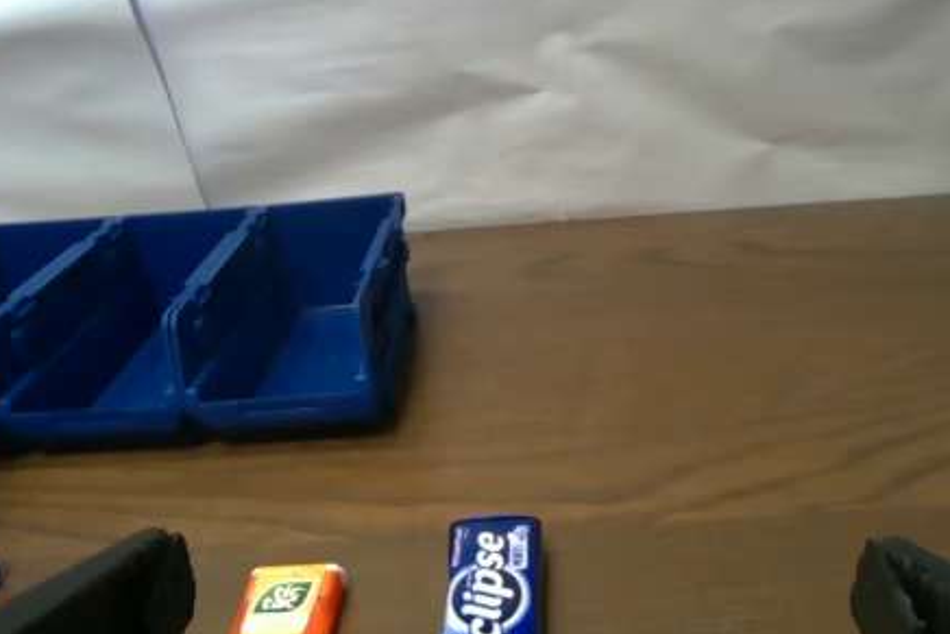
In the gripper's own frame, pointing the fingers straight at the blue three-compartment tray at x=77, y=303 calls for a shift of 0.27 metres left and 0.12 metres down.
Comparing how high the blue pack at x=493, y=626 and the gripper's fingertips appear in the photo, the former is lower.
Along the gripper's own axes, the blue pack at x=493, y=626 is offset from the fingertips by 0.02 metres left, 0.15 metres down and 0.10 metres forward.
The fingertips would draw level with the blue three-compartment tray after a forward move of 0.29 metres.
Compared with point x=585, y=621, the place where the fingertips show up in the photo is higher.
